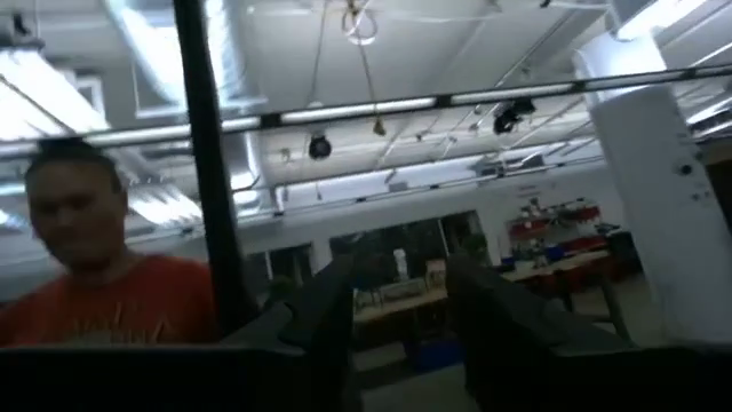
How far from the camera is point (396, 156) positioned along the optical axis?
169.42 inches

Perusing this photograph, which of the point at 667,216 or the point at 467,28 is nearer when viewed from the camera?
the point at 667,216

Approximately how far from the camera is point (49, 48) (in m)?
2.028

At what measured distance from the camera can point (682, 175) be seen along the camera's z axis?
2.027 meters

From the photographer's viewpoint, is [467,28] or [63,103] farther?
[467,28]

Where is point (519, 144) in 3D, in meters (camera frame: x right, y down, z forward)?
(1.826, -0.790, 4.470)

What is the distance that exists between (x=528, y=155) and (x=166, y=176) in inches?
158.01

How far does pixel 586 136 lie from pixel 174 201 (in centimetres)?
474.3

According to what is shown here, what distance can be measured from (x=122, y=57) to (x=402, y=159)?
291.7 centimetres

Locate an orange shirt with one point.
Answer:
[104,299]

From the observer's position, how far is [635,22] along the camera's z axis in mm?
2275

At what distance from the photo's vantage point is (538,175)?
4402 mm

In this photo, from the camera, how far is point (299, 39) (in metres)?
2.351

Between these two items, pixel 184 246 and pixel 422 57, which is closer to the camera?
pixel 422 57

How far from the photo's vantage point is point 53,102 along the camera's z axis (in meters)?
2.196

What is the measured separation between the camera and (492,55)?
9.608ft

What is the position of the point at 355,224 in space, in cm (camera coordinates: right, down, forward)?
(-16.1, 17.3, 434.4)

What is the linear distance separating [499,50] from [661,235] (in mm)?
1741
